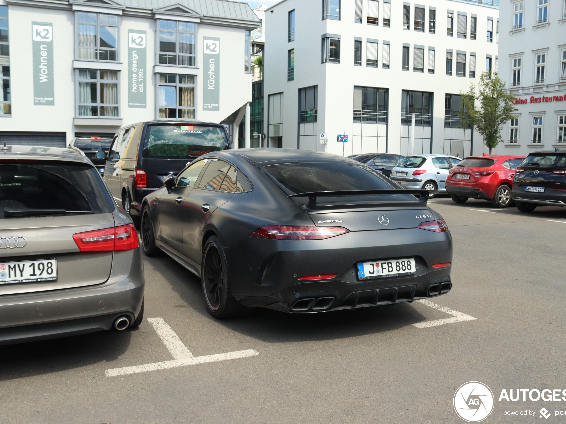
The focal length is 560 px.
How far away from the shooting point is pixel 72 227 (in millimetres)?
3714

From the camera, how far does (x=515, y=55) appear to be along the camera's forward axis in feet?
124

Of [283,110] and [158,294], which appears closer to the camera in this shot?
[158,294]

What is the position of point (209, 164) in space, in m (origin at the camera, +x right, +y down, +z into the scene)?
(-0.79, -0.51, 6.03)

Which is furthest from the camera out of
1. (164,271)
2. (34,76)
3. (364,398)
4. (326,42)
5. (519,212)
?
(326,42)

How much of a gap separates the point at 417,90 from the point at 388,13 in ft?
22.6

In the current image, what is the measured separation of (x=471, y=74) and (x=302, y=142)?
55.0 feet

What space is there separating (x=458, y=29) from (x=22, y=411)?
52.1 m

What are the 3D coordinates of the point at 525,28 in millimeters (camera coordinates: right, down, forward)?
(16046, -12134, 37207)

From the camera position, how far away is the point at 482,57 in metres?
51.1

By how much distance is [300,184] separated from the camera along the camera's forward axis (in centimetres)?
488

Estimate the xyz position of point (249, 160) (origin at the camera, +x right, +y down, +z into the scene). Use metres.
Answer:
(-0.31, -0.48, 5.32)

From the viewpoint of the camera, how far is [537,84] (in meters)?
36.7

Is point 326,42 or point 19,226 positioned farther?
point 326,42

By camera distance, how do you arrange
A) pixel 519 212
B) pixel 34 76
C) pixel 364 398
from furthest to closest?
pixel 34 76, pixel 519 212, pixel 364 398

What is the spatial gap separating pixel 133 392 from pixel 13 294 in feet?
3.16

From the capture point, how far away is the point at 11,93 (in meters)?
33.8

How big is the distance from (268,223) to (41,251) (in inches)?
64.8

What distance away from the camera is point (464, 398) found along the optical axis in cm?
345

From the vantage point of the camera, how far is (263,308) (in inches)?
211

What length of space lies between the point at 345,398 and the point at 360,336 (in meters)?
1.22

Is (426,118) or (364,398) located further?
(426,118)

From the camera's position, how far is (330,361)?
406cm
